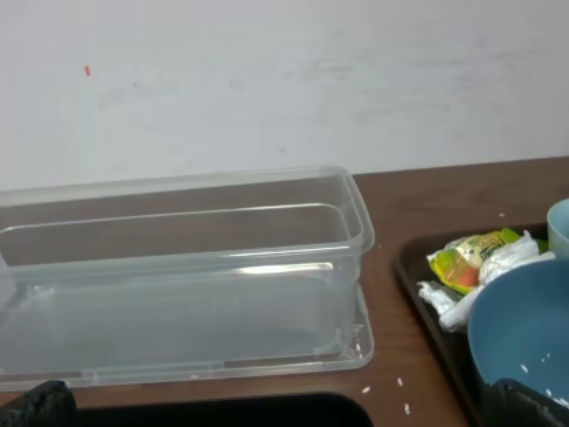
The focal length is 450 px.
### I'm aiming for the brown tray near <412, 264>: left or right from here?
A. left B. right
B

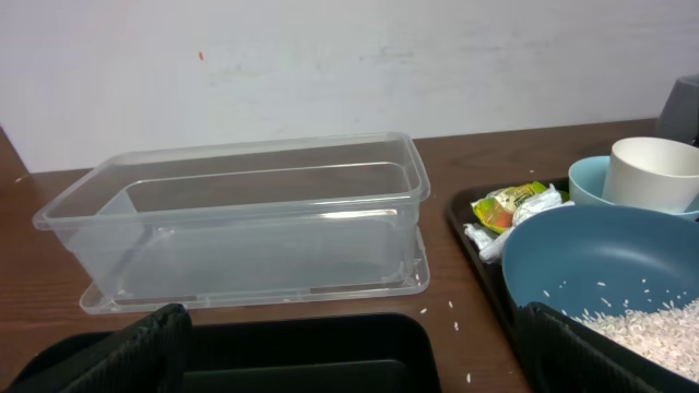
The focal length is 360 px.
### I'm aiming for the rice near <659, 334>: left or right from here?
A. left B. right
B

